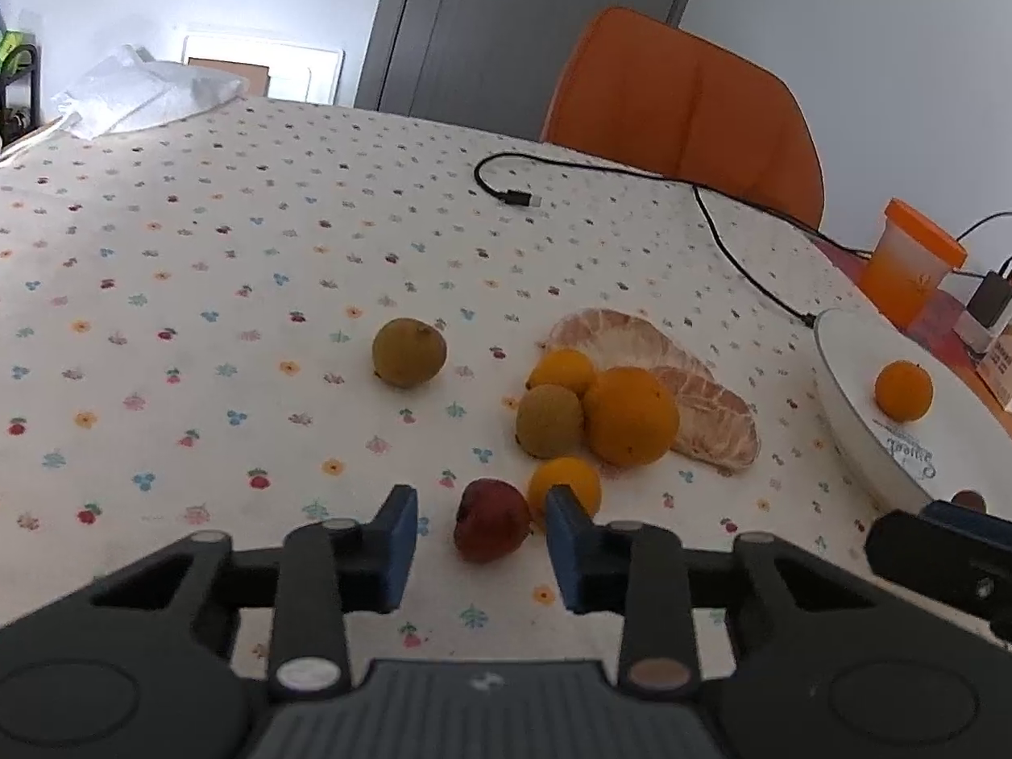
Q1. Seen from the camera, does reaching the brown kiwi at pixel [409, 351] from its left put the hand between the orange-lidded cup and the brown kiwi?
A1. No

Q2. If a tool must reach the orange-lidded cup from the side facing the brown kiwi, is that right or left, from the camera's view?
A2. Left

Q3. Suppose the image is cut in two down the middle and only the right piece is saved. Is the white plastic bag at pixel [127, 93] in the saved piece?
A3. No

